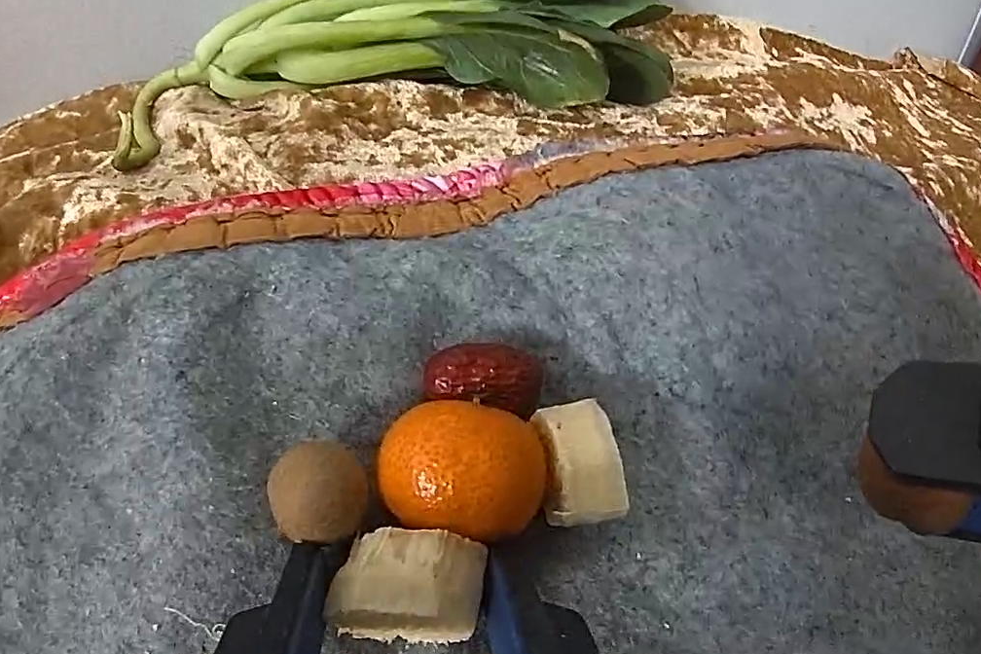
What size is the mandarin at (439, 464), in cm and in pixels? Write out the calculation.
Actual size ≈ 3.4 cm
Edge pixels: (379, 453), (546, 485)
Size in the image = √((546 − 379)² + (485 − 453)²) = 170 px
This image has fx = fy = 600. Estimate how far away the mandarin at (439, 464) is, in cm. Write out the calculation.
Distance = focal length × actual size ÷ size in the image = 600 × 3.4 ÷ 170 = 12.0 cm
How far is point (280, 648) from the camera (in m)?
0.085
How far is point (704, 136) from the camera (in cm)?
18.9
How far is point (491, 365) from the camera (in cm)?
13.5
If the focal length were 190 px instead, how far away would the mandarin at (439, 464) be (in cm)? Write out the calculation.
Distance = focal length × actual size ÷ size in the image = 190 × 3.4 ÷ 170 = 3.8 cm
